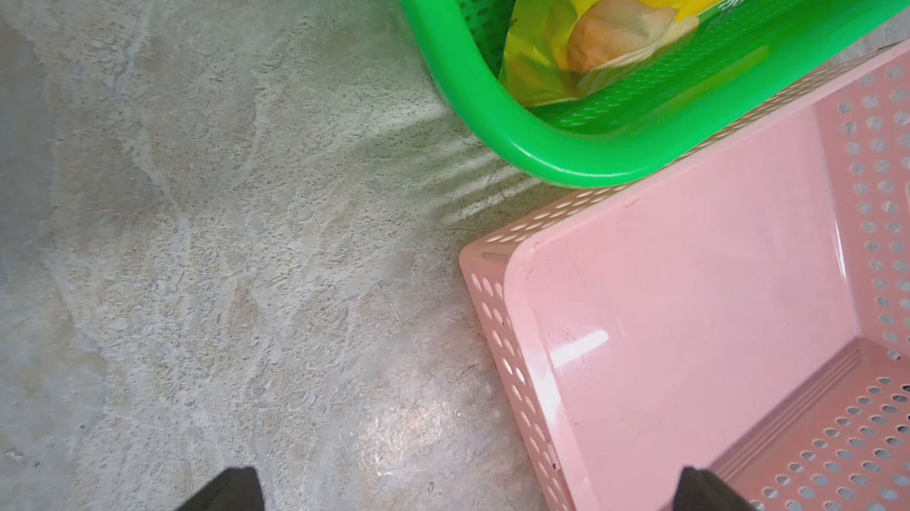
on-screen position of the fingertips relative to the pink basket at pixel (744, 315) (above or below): Below.
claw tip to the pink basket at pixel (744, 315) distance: 29.5 cm.
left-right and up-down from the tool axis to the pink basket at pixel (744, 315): 19.3 cm right and 10.9 cm down.
